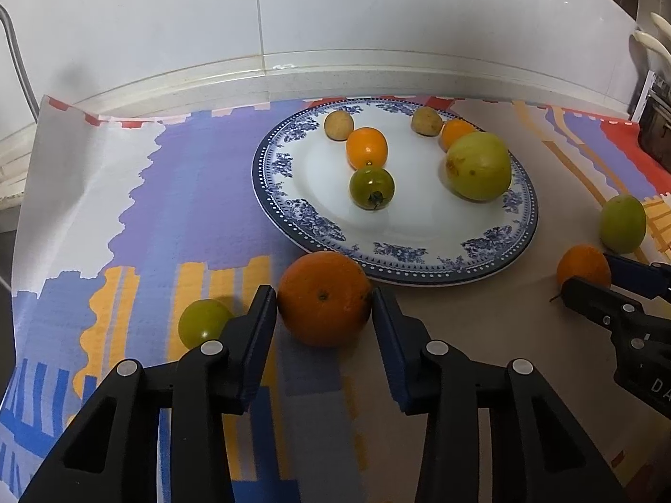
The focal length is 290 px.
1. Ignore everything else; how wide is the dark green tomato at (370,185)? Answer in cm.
2.7 centimetres
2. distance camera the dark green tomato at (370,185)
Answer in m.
0.174 metres
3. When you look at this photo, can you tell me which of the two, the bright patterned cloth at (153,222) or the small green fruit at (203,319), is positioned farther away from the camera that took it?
the bright patterned cloth
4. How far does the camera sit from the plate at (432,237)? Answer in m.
0.169 metres
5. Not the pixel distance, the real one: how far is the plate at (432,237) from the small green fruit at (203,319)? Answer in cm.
13.3 centimetres
